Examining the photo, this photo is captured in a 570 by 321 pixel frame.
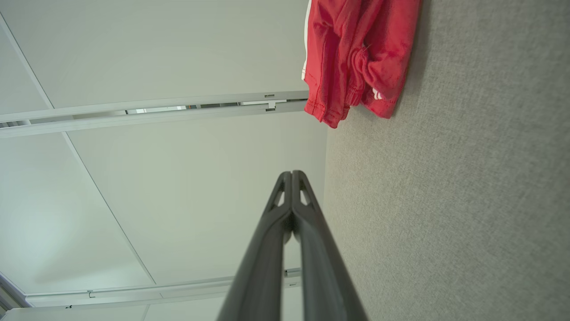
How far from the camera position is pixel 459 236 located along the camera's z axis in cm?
15.7

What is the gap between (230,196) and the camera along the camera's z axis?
75.8 cm

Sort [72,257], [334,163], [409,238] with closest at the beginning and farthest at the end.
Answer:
[409,238] → [334,163] → [72,257]

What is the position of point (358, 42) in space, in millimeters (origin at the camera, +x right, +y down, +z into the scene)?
(59, -92, 173)

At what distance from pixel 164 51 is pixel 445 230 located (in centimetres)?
65.4

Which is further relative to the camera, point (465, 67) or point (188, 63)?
point (188, 63)

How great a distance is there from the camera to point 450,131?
0.156 metres

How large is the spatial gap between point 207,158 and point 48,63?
18.28 inches

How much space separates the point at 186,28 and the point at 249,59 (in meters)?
0.162

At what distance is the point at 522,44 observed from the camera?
0.107 meters

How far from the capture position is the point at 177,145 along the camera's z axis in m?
0.662

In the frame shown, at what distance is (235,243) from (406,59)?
33.61 inches

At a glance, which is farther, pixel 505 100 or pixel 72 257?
pixel 72 257

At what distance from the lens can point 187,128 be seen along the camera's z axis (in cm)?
64.2

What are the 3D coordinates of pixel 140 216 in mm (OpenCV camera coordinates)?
(-511, 206, 772)

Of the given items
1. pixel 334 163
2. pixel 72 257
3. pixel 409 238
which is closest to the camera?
pixel 409 238

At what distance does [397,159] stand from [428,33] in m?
0.112

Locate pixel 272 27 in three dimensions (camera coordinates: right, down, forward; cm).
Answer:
(-2.9, -32.2, 53.9)

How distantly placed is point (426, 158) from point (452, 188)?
0.108 feet

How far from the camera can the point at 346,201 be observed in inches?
15.18

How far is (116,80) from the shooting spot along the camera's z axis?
568 mm

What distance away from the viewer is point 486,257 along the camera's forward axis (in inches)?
5.43

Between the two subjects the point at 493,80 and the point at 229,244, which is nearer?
the point at 493,80
